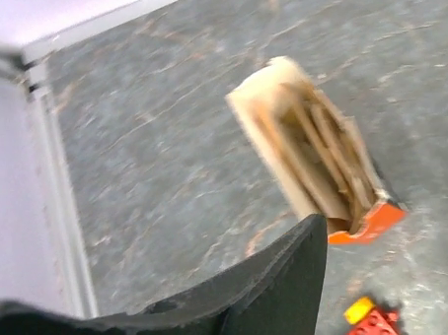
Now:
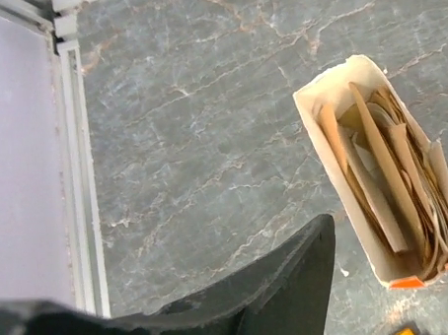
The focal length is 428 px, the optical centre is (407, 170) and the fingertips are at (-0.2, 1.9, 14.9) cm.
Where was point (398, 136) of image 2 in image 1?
[318, 119]
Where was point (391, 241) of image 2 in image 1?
[327, 210]
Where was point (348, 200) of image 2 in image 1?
[287, 181]
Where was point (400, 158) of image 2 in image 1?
[323, 138]
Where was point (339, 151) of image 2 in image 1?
[277, 142]
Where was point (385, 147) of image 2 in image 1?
[314, 132]
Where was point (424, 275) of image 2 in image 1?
[354, 230]
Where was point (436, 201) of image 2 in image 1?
[355, 169]
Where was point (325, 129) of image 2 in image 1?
[263, 125]
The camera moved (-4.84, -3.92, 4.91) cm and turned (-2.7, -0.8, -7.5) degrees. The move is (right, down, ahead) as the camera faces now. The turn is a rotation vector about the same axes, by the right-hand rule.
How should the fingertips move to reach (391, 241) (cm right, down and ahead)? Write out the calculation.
In image 1: (327, 210)
Lens distortion: small
Corrected for the turn = (327, 210) rotated by (2.7, 0.8, 7.5) degrees = (330, 179)
Disparity in y = 179 − 241 = -62 px
Pixels from centre = 179 − 170 = 9 px
Depth = (focal length × move down − pixels from centre × move ahead) / disparity = (428 × (-3.92) − 9 × 4.91) / (-62) = (-1677.76 − 44.19) / (-62) = -1721.95 / (-62) = 27.8 cm
Right of the camera = (x − centre x) × depth / focal length = (391 − 407) × 27.8 / 428 = -1.0 cm
Down from the camera = (y − centre y) × depth / focal length = (241 − 170) × 27.8 / 428 = 4.6 cm
Offset = (right, down, depth) − fingertips = (-1.0, 4.6, 27.8) − (-0.2, 1.9, 14.9) = (-0.8, 2.7, 12.9) cm
Is that point where the fingertips would close? no
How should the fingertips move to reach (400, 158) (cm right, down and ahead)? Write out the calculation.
In image 1: (323, 138)
Lens distortion: small
Corrected for the turn = (323, 138) rotated by (2.7, 0.8, 7.5) degrees = (335, 107)
Disparity in x = 335 − 400 = -65 px
Pixels from centre = 335 − 407 = -72 px
Depth = (focal length × move right − pixels from centre × move ahead) / disparity = (428 × (-4.84) − (-72) × 4.91) / (-65) = (-2071.52 − (-353.52)) / (-65) = -1718 / (-65) = 26.4 cm
Right of the camera = (x − centre x) × depth / focal length = (400 − 407) × 26.4 / 428 = -0.4 cm
Down from the camera = (y − centre y) × depth / focal length = (158 − 170) × 26.4 / 428 = -0.7 cm
Offset = (right, down, depth) − fingertips = (-0.4, -0.7, 26.4) − (-0.2, 1.9, 14.9) = (-0.2, -2.6, 11.5) cm
Is that point where the fingertips would close? no
